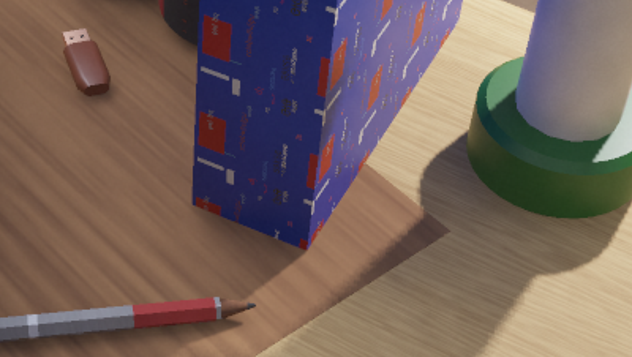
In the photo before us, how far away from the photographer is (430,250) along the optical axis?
65.2cm

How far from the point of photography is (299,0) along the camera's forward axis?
556 mm

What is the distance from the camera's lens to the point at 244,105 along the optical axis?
60.4cm

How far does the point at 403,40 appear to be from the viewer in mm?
669

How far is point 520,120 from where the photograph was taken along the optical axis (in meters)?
0.665

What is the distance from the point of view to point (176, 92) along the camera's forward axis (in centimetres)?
71.1

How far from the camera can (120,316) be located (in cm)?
59.6
